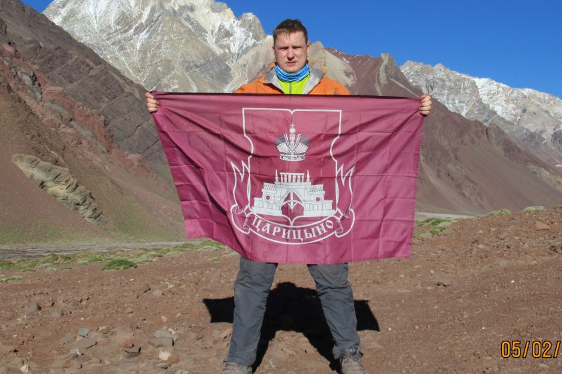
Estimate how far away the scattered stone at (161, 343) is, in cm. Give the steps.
Endpoints: (148, 342), (174, 342)
Actual span ≈ 27.5 cm
Span in the image = 174 - 148 = 26 px
Focal length ≈ 600 px
Distance = focal length · actual span / span in the image = 600 · 27.5 / 26 = 634.6 cm
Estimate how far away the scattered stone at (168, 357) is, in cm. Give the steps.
Endpoints: (158, 357), (179, 357)
Actual span ≈ 21.0 cm
Span in the image = 179 - 158 = 21 px
Distance = focal length · actual span / span in the image = 600 · 21.0 / 21 = 600.0 cm
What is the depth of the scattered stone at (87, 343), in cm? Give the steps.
Endpoints: (77, 346), (97, 339)
Actual span ≈ 22.9 cm
Span in the image = √((97 - 77)² + (346 - 339)²) = 21 px
Distance = focal length · actual span / span in the image = 600 · 22.9 / 21 = 654.3 cm
